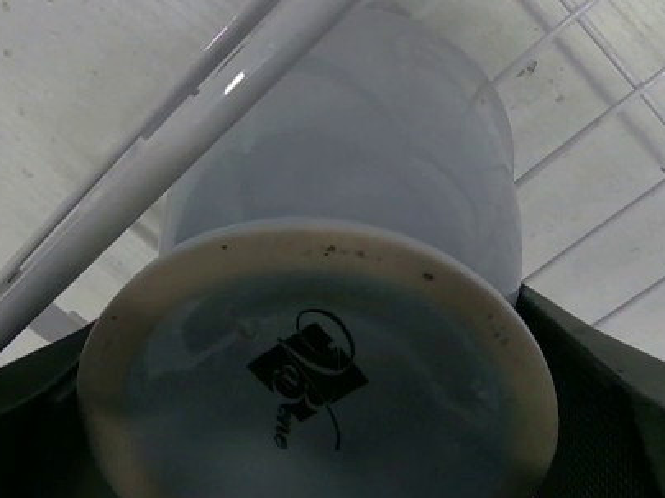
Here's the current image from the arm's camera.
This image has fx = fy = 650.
Left or right: which way must the jaws travel to line up with the dish rack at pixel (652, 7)?
(A) left
(B) right
Answer: B
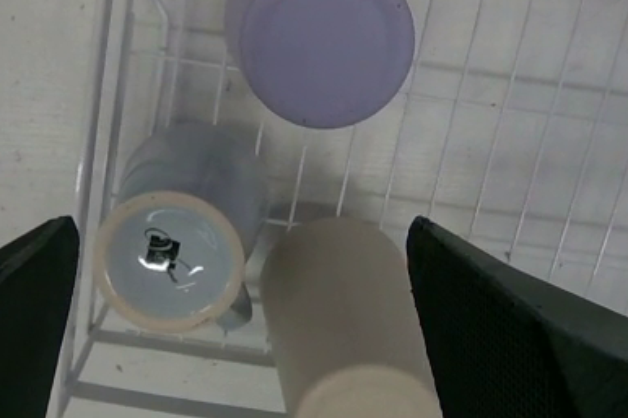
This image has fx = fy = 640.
Left or right: which way must the jaws travel to line up with the beige tumbler at pixel (353, 370)?
(A) left
(B) right
Answer: B
